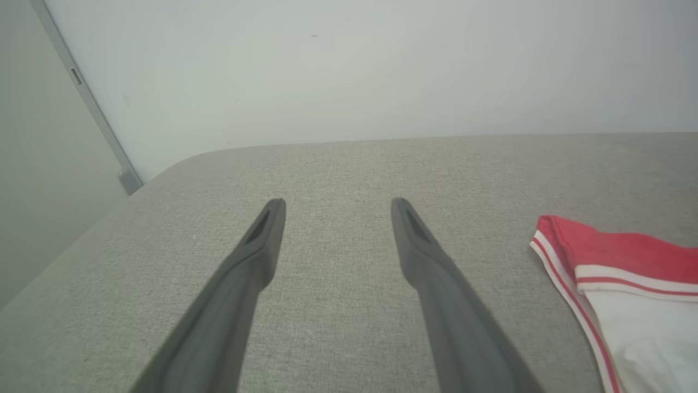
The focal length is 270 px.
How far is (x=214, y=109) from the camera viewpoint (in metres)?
0.673

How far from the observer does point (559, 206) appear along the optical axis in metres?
0.263

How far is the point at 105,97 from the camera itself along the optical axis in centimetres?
68.7

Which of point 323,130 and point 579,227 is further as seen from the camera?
point 323,130

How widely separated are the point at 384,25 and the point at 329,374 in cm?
58.4

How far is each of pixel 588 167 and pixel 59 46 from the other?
3.558 ft

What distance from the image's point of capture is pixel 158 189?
0.408 m

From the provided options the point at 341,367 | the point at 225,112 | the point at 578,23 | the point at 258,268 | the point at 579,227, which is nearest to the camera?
the point at 258,268

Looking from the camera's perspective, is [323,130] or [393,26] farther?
[323,130]

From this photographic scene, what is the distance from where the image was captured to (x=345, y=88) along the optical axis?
0.609 m

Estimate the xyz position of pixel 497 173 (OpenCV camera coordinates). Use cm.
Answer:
(18.1, -1.7, 32.3)

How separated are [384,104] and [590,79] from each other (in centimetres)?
44.2

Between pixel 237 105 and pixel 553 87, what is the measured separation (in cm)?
73.1

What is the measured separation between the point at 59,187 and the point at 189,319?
0.872 metres

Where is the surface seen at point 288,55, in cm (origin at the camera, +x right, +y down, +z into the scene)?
(-13.4, -29.2, 58.3)

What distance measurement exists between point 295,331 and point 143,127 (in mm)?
807

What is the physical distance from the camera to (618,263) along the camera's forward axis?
17.6 centimetres

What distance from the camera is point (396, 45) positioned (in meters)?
0.550

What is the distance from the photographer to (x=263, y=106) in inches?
25.70

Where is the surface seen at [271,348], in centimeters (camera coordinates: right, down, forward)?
(-5.5, 11.3, 18.4)

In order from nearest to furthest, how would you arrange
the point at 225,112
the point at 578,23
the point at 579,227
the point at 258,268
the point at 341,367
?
the point at 258,268 < the point at 341,367 < the point at 579,227 < the point at 578,23 < the point at 225,112

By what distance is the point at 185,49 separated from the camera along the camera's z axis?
23.52 inches
